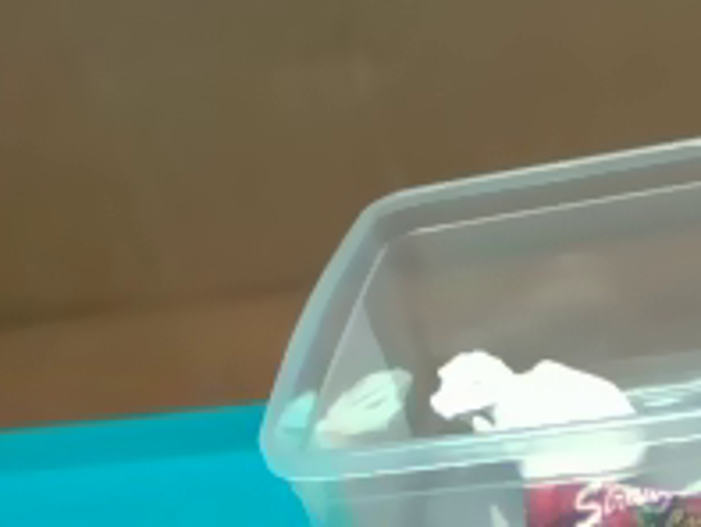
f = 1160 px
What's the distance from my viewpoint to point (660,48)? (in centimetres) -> 56.8 cm
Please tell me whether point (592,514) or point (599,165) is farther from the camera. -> point (599,165)
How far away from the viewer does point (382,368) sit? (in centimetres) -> 40.8 cm
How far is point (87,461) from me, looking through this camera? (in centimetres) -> 53.3 cm
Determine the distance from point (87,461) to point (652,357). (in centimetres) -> 25.8 cm
